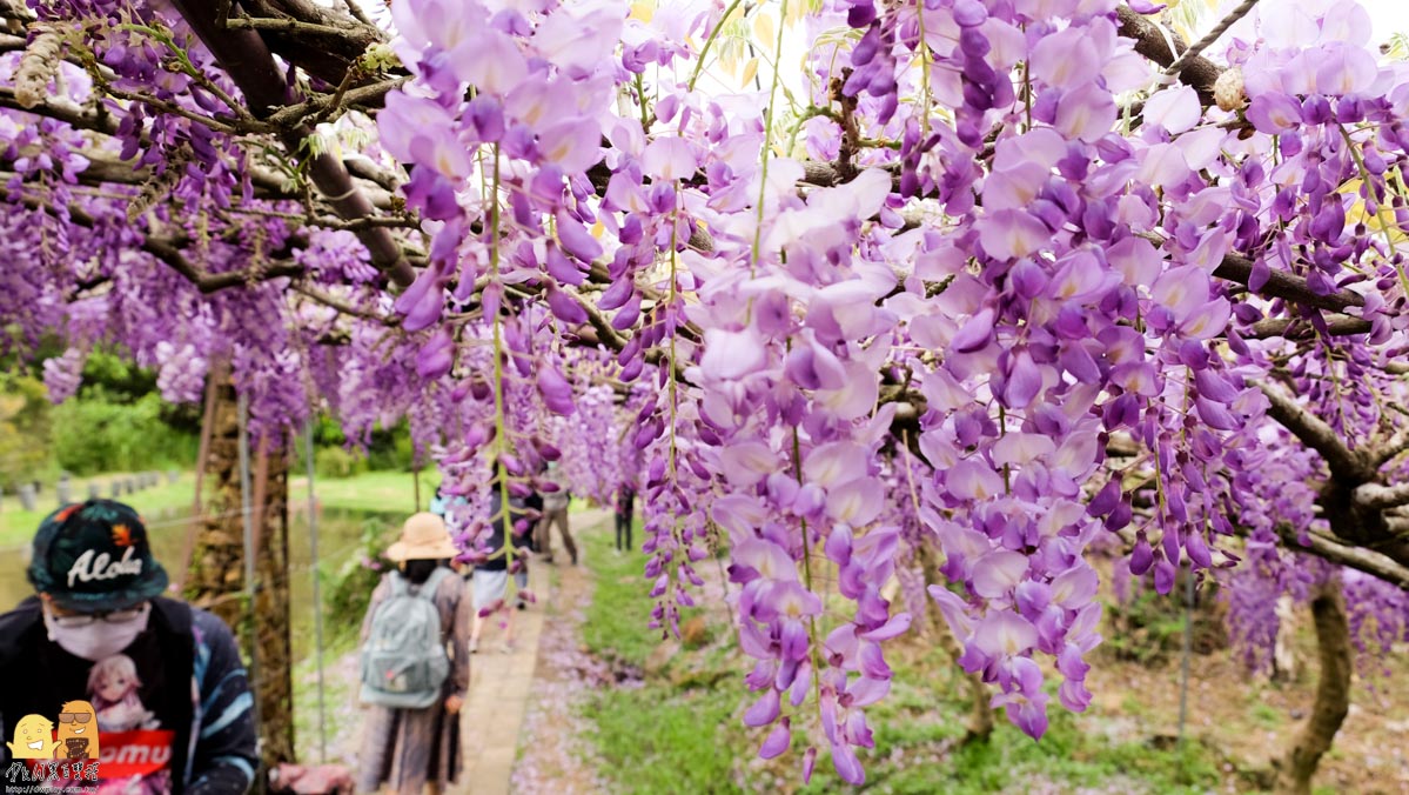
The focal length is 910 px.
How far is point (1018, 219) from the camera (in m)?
0.61
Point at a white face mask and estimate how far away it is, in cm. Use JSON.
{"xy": [96, 634], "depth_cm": 145.4}
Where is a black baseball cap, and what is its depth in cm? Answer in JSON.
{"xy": [94, 559], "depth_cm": 143.8}
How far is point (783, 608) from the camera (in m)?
0.62
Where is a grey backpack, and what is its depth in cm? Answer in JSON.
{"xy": [406, 647], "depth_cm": 243.2}
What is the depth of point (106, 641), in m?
1.46
